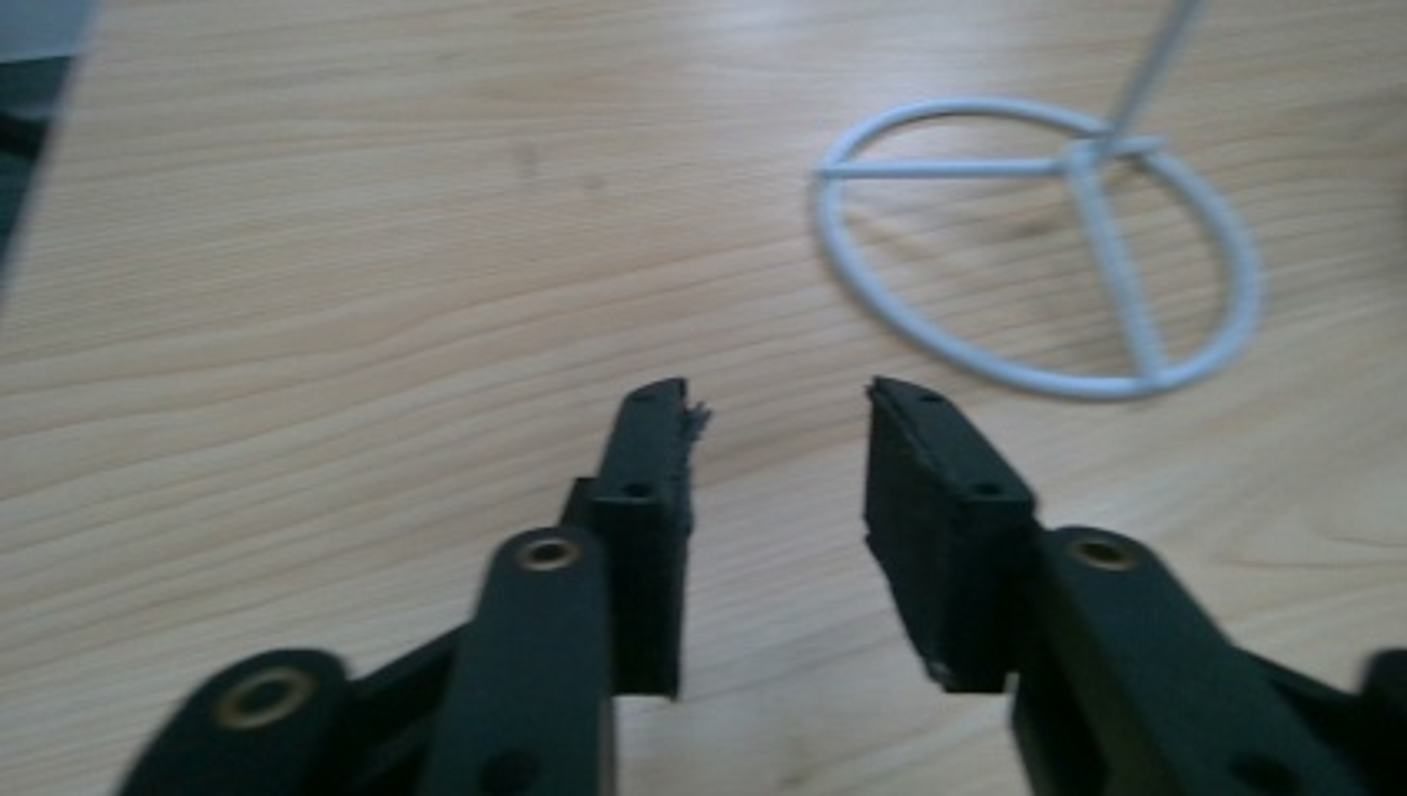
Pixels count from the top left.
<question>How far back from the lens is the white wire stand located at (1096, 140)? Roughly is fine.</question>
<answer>About 20 cm</answer>
